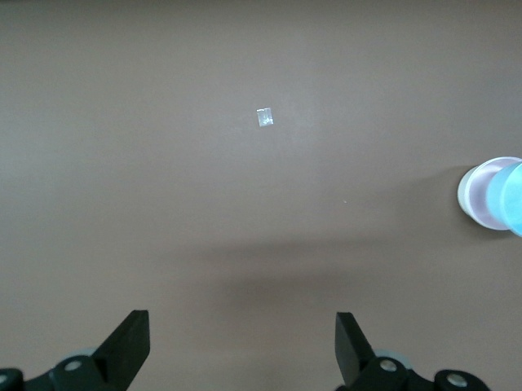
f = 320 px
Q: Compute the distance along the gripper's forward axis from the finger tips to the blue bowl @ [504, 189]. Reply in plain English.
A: Still 10.6 inches.
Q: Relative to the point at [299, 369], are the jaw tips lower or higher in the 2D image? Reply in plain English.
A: The jaw tips are higher in the 2D image.
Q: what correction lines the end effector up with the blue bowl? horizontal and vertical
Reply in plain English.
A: The offset is 13.3 inches to the right and 2.1 inches up.
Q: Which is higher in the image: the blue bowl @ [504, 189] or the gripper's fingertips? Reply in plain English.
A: The blue bowl @ [504, 189] is higher in the image.
